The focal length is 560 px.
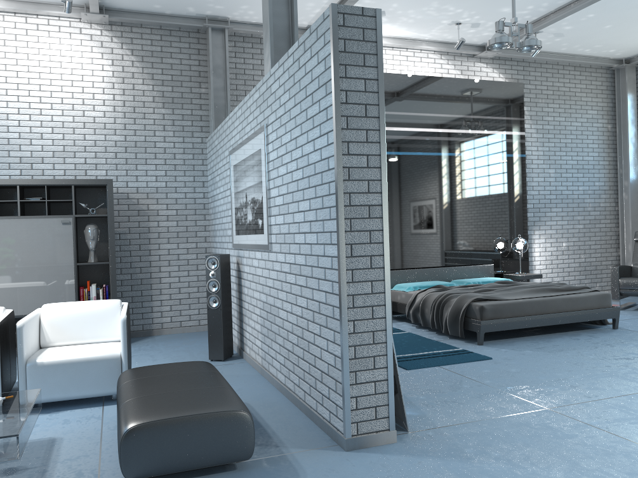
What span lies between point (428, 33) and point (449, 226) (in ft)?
9.16

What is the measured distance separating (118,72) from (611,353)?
20.8 feet

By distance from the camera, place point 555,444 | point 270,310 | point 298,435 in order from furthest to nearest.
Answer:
1. point 270,310
2. point 298,435
3. point 555,444

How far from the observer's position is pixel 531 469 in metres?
2.83

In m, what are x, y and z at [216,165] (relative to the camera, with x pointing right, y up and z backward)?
(-1.23, 0.88, -6.75)

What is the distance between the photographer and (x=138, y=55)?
7070 mm

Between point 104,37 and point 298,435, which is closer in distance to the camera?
point 298,435

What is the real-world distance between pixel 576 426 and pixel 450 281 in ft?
16.1

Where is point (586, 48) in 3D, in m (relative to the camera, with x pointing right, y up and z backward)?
(4.23, 3.01, -8.89)

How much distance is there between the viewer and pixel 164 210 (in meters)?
7.17

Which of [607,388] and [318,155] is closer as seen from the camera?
[318,155]

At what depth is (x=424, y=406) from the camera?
12.8 ft

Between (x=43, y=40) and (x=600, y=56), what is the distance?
8.40 m

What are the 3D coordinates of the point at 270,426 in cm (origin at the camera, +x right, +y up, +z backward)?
(-31, -120, -360)

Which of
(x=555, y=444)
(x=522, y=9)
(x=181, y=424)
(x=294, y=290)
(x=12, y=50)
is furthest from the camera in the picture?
(x=522, y=9)

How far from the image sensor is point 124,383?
3513 mm

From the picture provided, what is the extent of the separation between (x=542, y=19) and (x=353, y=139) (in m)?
5.67

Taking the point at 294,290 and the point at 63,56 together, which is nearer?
the point at 294,290

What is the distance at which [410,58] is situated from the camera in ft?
27.5

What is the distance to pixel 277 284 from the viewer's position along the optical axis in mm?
4395

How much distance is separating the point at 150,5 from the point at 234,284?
11.5 ft

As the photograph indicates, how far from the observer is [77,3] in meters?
6.57

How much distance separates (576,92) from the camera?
9.47 m
